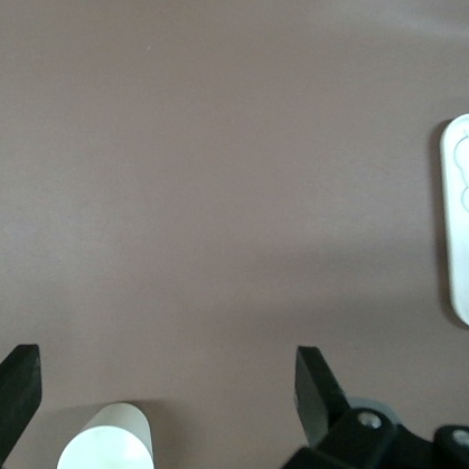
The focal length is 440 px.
<question>The cup within 10 centimeters of the fingers' ends? Yes or no?</question>
<answer>no</answer>
